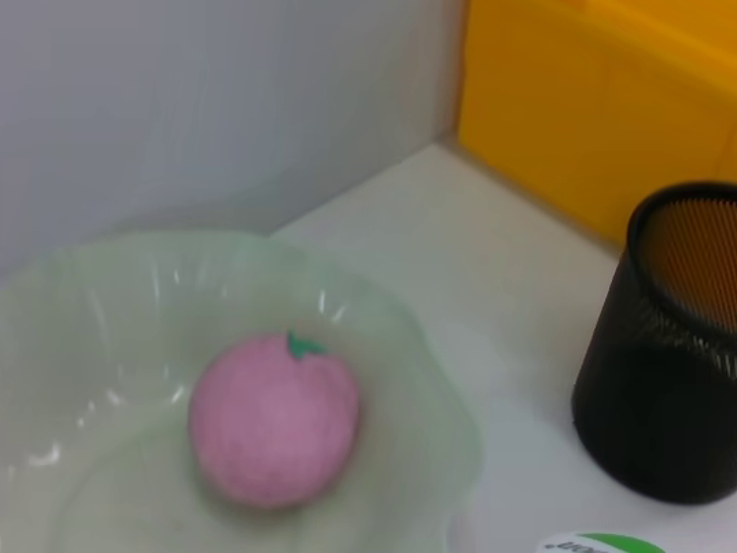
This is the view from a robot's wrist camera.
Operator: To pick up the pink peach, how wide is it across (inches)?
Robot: The real-world width of the pink peach is close to 2.5 inches.
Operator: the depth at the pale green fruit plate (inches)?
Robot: From the look of it, the pale green fruit plate is 13.0 inches from the camera.
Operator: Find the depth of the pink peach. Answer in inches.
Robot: From the lens, the pink peach is about 11.7 inches away.
